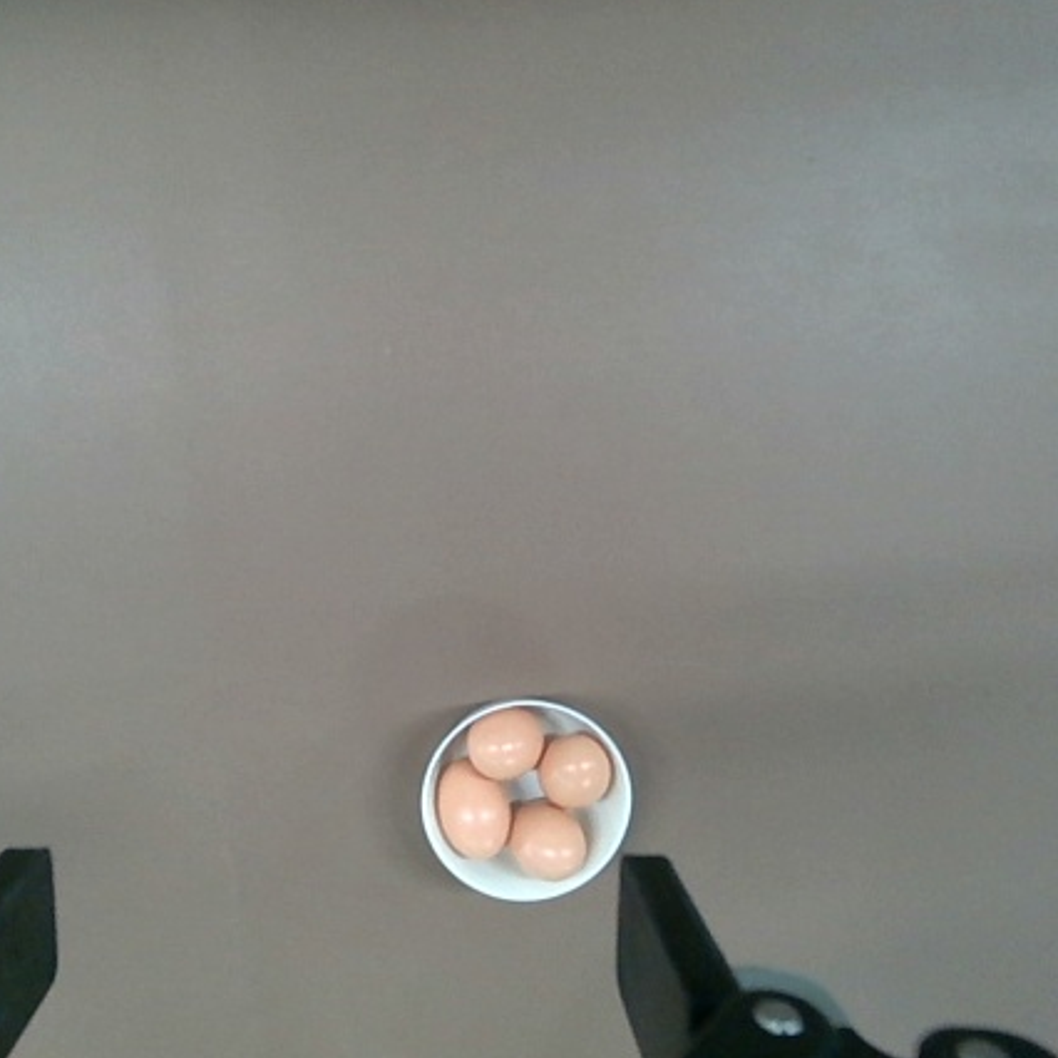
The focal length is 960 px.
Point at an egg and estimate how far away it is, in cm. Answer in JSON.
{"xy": [470, 805], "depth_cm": 54.2}
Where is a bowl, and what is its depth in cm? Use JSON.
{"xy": [497, 880], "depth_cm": 55.1}
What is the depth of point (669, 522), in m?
0.567
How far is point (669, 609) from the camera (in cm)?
57.3
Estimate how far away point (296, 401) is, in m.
0.559
